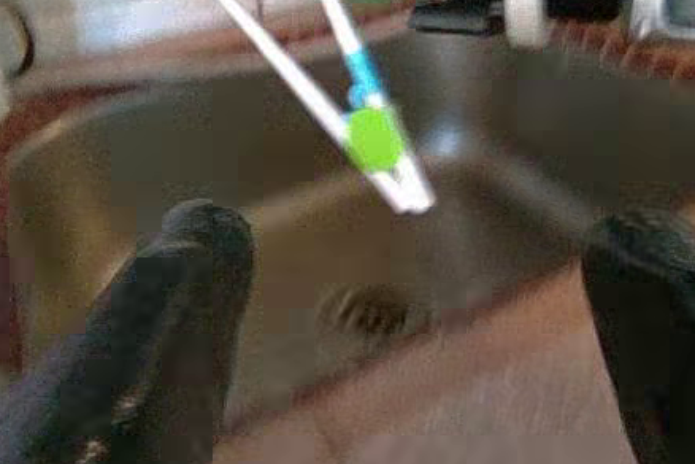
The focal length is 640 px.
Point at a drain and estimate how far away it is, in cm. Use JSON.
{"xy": [381, 317], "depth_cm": 47.1}
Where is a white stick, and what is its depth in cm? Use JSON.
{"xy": [295, 78], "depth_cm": 50.4}
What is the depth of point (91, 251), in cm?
45.2
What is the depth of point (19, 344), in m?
0.254
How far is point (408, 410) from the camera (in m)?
0.201
